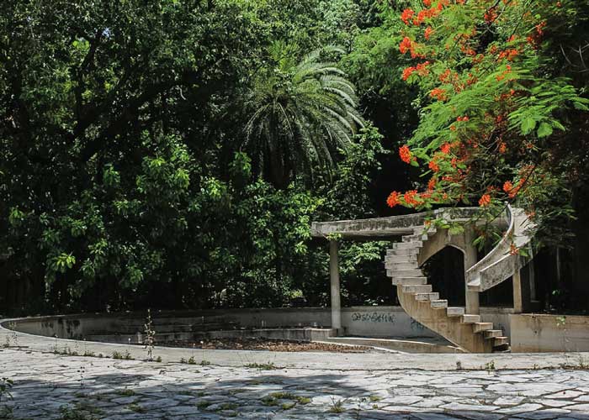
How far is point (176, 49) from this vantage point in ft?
61.4

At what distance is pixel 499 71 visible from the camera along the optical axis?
7520 millimetres

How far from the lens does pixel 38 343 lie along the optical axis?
39.9ft

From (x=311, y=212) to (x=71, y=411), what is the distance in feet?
54.0

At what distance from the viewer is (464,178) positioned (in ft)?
26.9

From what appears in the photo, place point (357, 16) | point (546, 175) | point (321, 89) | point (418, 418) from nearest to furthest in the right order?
point (418, 418)
point (546, 175)
point (321, 89)
point (357, 16)

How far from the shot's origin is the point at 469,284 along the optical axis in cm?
1712

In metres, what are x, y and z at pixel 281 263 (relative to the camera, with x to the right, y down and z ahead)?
(-0.38, 1.54, 22.17)

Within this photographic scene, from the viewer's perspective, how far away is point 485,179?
8289 millimetres

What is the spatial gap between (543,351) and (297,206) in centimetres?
836

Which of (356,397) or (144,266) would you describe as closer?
(356,397)

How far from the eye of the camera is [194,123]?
22.7m

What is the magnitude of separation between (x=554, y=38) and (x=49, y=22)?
13634mm

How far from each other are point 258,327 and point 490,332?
7.79 meters

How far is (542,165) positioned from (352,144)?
15.5 metres

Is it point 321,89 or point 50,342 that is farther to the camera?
point 321,89

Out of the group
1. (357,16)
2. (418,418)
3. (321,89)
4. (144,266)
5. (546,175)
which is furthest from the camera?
(357,16)

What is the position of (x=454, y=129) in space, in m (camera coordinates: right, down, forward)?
(1.67, -0.84, 8.00)

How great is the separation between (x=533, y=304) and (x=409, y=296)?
311 centimetres

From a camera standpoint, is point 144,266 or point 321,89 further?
point 321,89

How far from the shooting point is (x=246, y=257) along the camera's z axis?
2092 centimetres

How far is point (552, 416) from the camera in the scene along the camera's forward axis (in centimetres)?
580

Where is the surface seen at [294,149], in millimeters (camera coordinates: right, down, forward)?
(-12, -1779, 22391)
